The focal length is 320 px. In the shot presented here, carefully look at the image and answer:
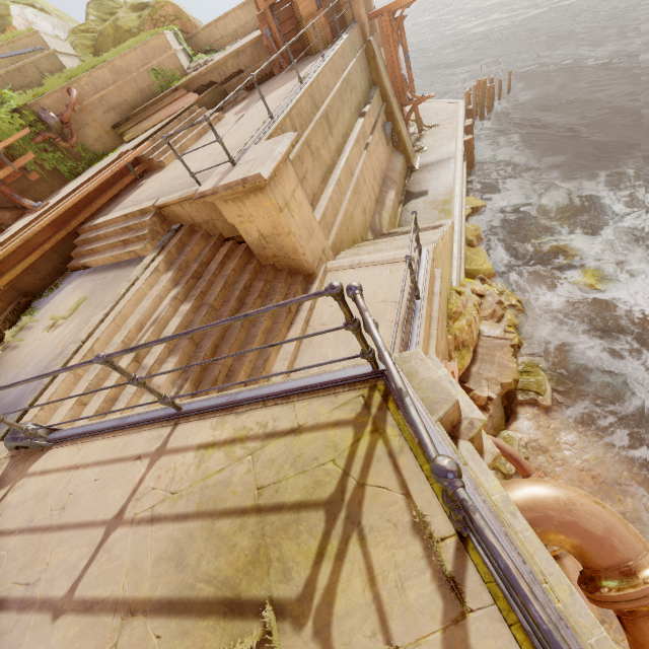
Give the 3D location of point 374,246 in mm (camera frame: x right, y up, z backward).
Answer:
(1329, 2054, -8594)

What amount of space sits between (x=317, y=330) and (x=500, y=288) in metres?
7.86

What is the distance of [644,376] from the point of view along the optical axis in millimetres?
8180

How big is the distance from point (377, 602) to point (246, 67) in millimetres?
15067

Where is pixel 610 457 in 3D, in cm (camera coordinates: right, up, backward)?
(635, -296, -719)

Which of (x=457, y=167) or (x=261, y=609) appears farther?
(x=457, y=167)

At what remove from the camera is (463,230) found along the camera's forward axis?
1234 centimetres

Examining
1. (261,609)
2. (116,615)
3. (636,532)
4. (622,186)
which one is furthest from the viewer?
(622,186)

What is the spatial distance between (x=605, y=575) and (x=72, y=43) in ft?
77.1

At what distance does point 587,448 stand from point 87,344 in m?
10.4

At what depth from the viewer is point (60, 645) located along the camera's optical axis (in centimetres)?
230

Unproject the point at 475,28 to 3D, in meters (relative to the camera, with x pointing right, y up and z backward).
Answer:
(16.00, 31.40, -34.47)

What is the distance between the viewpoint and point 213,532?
7.82 feet

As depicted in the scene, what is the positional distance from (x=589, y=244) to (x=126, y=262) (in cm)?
1414

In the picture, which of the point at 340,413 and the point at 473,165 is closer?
the point at 340,413

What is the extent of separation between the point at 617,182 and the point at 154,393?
18.2 m

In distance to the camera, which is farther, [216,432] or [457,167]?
[457,167]

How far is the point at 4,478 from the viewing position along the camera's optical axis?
3.79 meters

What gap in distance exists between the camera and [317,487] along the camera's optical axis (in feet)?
7.54

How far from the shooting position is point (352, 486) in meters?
2.21

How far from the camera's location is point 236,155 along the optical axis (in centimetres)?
630

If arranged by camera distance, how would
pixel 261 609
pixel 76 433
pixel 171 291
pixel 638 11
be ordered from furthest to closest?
pixel 638 11, pixel 171 291, pixel 76 433, pixel 261 609

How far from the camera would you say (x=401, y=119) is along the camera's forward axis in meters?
14.5
